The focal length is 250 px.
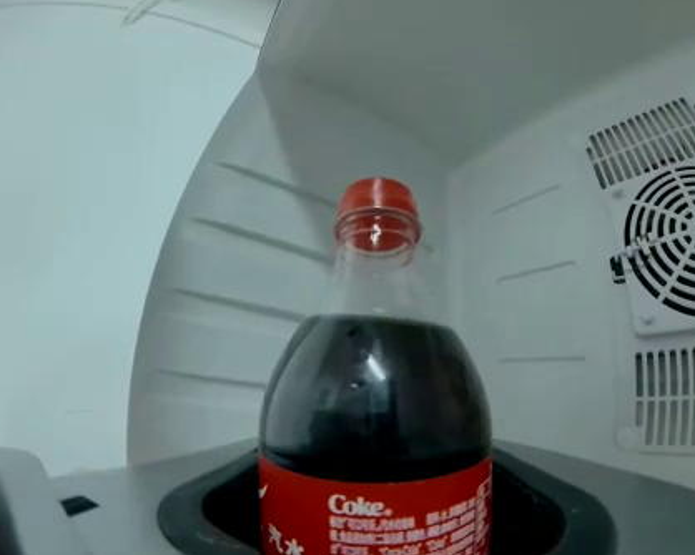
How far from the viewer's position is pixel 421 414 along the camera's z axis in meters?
0.05

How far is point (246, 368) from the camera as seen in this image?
0.12 m

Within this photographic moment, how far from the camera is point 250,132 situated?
0.16 metres

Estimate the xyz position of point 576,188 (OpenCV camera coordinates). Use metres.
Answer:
(0.146, -0.064, 0.124)

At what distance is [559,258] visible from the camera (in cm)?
12.6

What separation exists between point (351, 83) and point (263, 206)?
0.12 meters

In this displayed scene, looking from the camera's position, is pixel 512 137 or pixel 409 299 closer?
pixel 409 299

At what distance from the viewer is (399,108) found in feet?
0.63

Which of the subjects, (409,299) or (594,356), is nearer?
(409,299)

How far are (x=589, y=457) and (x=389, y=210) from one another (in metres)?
0.15

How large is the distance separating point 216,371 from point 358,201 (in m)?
0.11

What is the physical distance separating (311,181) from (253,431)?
0.15 meters

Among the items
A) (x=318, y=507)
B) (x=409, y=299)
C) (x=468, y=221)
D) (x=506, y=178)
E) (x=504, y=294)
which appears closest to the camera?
(x=318, y=507)

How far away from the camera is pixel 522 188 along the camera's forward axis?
163mm

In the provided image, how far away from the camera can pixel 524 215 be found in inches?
6.17

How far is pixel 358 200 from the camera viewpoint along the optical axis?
0.229 feet

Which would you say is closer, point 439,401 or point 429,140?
point 439,401

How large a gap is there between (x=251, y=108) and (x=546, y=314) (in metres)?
0.24

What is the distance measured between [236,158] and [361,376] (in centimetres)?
15.6

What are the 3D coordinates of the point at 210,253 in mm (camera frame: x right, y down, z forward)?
(-74, -14, 130)

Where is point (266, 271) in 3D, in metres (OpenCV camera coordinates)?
(-0.045, -0.004, 0.141)

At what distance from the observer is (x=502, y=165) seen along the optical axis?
0.18 meters

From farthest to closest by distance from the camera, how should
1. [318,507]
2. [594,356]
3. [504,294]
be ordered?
[504,294]
[594,356]
[318,507]
